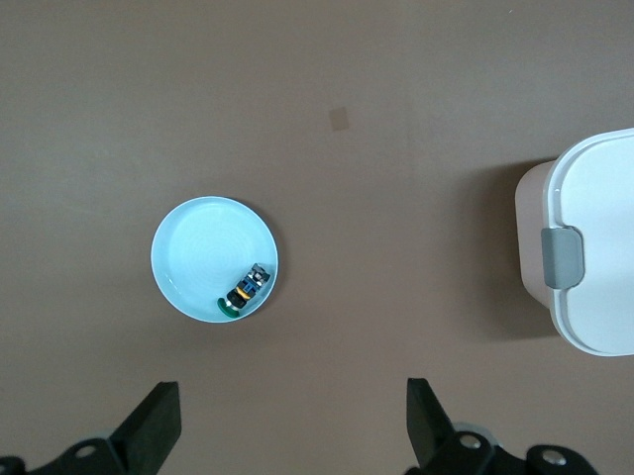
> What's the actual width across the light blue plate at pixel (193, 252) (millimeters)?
187 millimeters.
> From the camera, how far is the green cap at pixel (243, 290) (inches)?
21 inches.
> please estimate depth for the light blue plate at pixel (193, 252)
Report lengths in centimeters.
57 centimeters.
